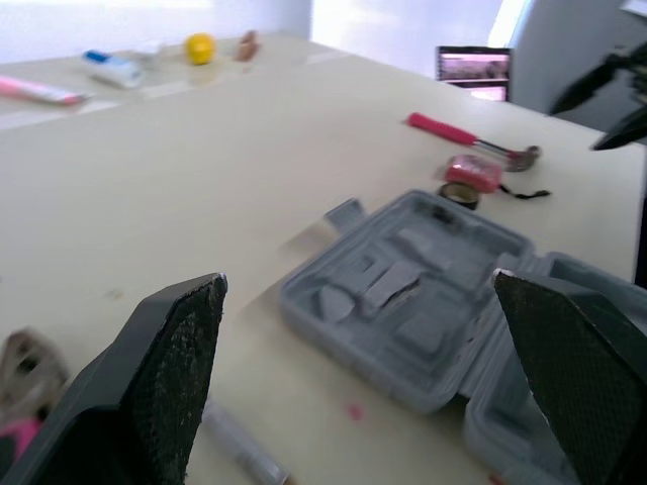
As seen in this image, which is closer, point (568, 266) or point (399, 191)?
point (568, 266)

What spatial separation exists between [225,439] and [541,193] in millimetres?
430

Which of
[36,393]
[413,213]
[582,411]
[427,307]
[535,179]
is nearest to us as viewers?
[582,411]

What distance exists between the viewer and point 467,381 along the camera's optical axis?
213 mm

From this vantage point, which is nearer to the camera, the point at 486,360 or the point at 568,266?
the point at 486,360

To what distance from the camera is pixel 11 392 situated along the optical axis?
0.18 metres

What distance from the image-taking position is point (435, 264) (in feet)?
1.01

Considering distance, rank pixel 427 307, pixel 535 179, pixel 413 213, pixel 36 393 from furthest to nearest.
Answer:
pixel 535 179 → pixel 413 213 → pixel 427 307 → pixel 36 393

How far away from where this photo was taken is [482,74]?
0.95 meters

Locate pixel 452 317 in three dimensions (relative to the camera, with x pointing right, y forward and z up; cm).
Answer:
(8.7, 27.3, -5.0)

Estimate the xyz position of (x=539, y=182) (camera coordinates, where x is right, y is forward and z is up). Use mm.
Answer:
(268, 496, 78)

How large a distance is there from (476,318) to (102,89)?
570mm

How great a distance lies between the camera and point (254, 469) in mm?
189

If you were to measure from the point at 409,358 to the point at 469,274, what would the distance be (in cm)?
10.1

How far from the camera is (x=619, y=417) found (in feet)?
0.20

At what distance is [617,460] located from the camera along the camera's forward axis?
0.06 meters

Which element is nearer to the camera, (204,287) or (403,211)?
(204,287)

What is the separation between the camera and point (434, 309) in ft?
0.91

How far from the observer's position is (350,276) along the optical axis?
0.941 feet

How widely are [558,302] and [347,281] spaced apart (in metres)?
0.21

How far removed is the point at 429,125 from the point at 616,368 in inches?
21.78

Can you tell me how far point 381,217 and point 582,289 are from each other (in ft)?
0.85

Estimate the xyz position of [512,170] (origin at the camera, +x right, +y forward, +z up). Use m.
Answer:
(0.238, 0.505, 0.095)
